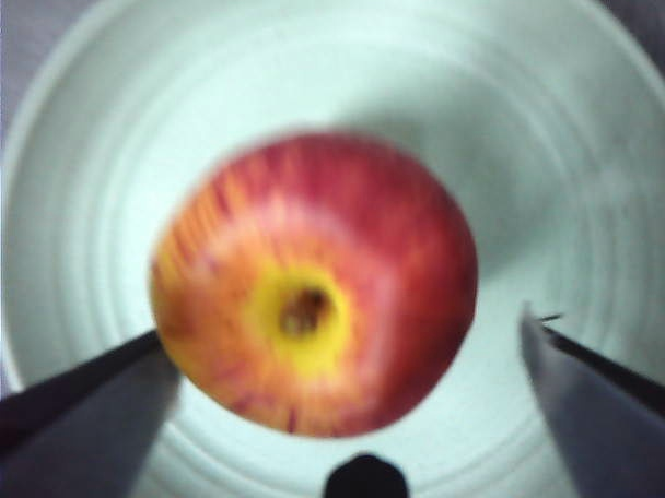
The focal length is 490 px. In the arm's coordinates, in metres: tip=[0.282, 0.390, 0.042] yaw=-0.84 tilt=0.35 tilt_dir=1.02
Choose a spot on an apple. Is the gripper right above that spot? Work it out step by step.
Apple: pixel (314, 271)
Going straight down, the gripper lands at: (358, 329)
Gap right in the picture ≈ -0.005 m
Gap up in the picture ≈ 0.020 m
Picture right, in the arm's axes = (cos(yaw), sin(yaw)) = (cos(-0.84), sin(-0.84)) = (0.667, -0.745)
Picture up, in the arm's axes = (-sin(yaw), cos(yaw)) = (0.745, 0.667)
Move = gap right * picture right + gap up * picture up = -0.005 * (0.667, -0.745) + 0.020 * (0.745, 0.667) = (0.012, 0.017) m
New position = tip + move = (0.282, 0.390) + (0.012, 0.017) = (0.294, 0.407) m
Distance to move = sqrt(0.012^2 + 0.017^2) = 0.021 m
Lined up (within 0.02 m)? 0.021 >= 0.02, so no
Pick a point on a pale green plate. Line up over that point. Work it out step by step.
Pale green plate: pixel (504, 76)
Going straight down, the gripper lands at: (358, 329)
Gap right in the picture ≈ 0.040 m
Gap up in the picture ≈ 0.072 m
Picture right, in the arm's axes = (cos(yaw), sin(yaw)) = (cos(-0.84), sin(-0.84)) = (0.667, -0.745)
Picture up, in the arm's axes = (-sin(yaw), cos(yaw)) = (0.745, 0.667)
Move = gap right * picture right + gap up * picture up = 0.040 * (0.667, -0.745) + 0.072 * (0.745, 0.667) = (0.080, 0.018) m
New position = tip + move = (0.282, 0.390) + (0.080, 0.018) = (0.362, 0.408) m
Distance to move = sqrt(0.080^2 + 0.018^2) = 0.082 m
Lined up before the move (within 0.02 m)? 0.082 >= 0.02, so no
